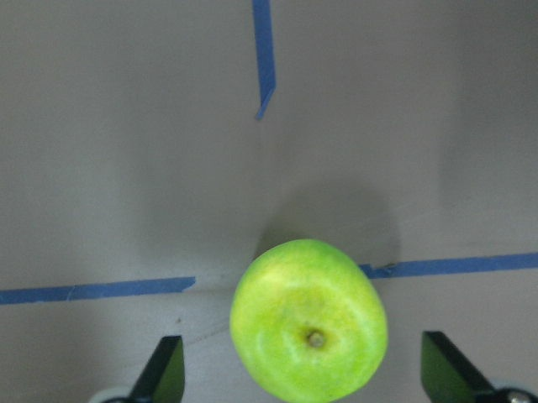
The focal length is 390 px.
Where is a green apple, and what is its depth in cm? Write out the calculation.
Location: (308, 319)
Endpoints: (240, 356), (374, 289)
Size in the image = √((374 - 240)² + (356 - 289)²) = 150 px
Physical size ≈ 7.6 cm
Distance from the camera = focal length · physical size / size in the image = 390 · 7.6 / 150 = 19.8 cm
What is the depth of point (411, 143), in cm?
21.8
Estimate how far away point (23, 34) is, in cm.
21.6
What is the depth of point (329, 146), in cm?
22.0
